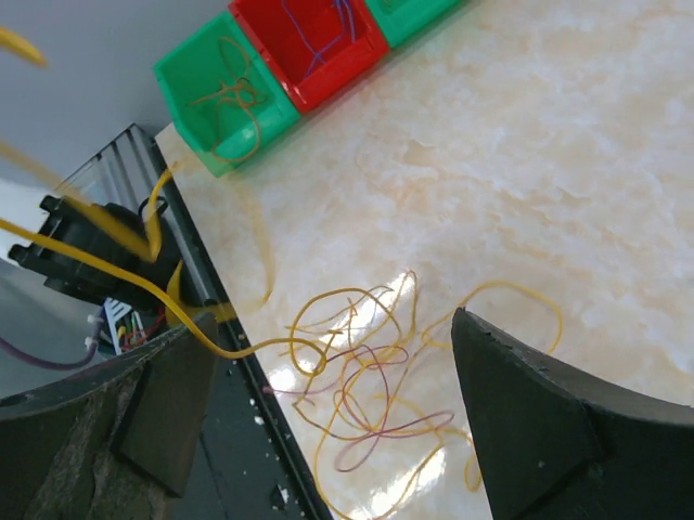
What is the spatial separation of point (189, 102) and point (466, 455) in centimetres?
49.0

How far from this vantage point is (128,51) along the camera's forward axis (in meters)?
0.573

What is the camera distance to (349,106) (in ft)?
1.589

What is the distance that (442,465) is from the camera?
12.12 inches

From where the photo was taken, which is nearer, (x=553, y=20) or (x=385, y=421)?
(x=385, y=421)

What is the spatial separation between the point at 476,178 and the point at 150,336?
0.369m

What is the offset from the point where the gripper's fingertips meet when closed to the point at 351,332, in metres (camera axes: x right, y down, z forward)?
(0.008, 0.040, 0.228)

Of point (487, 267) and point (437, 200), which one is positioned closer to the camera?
point (487, 267)

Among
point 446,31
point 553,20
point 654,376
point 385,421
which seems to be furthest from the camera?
point 446,31

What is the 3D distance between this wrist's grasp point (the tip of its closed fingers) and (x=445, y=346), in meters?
0.214

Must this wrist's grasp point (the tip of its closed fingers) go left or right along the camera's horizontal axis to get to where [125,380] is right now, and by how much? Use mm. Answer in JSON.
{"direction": "left", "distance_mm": 41}

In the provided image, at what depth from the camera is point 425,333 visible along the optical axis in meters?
0.351

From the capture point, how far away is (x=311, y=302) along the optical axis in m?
0.403

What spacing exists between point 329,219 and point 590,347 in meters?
0.256

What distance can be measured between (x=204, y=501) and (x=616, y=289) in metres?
0.372

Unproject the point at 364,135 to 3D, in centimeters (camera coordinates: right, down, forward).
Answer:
(1.9, -13.8, 45.9)

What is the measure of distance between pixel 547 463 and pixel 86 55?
0.682 metres

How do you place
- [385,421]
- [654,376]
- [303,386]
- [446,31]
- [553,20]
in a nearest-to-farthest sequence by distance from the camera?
[654,376]
[385,421]
[303,386]
[553,20]
[446,31]

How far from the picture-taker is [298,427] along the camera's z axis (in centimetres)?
36.1

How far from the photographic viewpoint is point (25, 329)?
54.6cm

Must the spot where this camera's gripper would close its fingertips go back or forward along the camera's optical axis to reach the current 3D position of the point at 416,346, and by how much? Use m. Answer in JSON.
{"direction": "forward", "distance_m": 0.201}

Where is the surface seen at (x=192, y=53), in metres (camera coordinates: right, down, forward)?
(-0.193, -0.262, 0.525)

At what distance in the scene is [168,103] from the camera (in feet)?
1.594

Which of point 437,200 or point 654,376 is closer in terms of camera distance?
point 654,376

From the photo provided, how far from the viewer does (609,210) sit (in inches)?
13.08

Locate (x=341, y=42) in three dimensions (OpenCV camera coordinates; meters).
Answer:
(-0.007, -0.271, 0.517)

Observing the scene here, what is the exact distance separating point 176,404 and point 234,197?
0.415 meters
